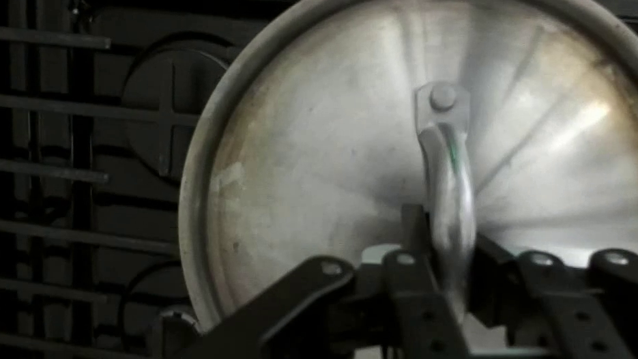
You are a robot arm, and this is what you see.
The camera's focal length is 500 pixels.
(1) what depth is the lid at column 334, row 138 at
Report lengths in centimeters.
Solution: That's 18.9 cm.
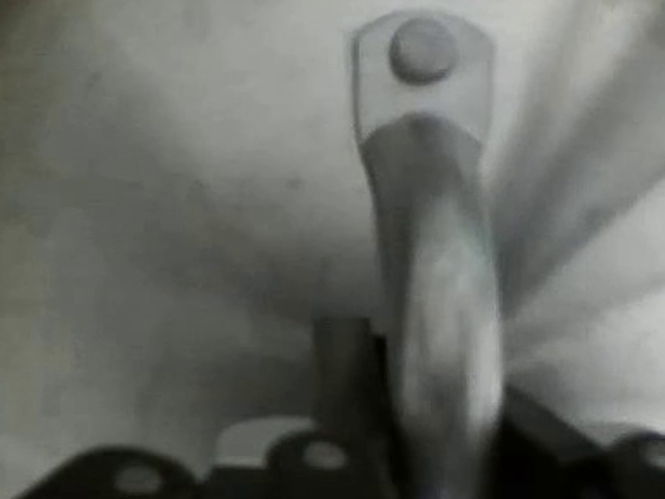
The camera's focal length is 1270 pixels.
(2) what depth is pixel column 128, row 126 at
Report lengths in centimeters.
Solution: That's 18.5 cm.
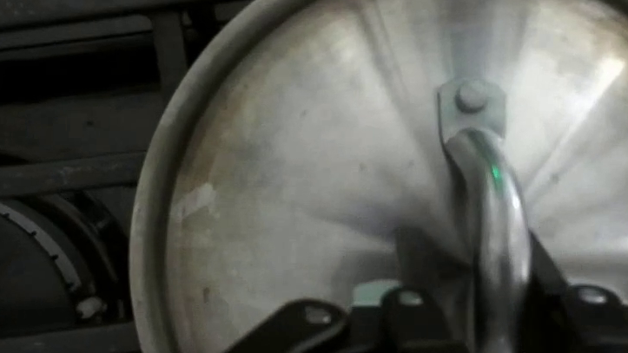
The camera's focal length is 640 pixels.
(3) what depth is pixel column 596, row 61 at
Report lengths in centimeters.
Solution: That's 18.1 cm.
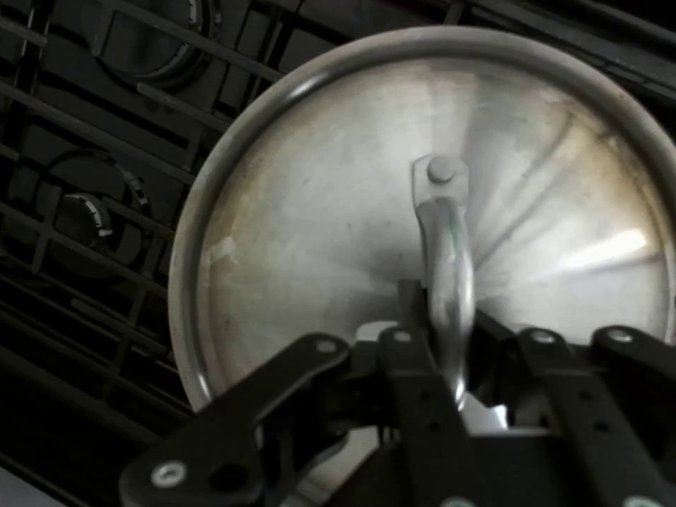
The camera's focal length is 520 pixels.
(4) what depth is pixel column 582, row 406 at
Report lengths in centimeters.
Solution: That's 9.4 cm.
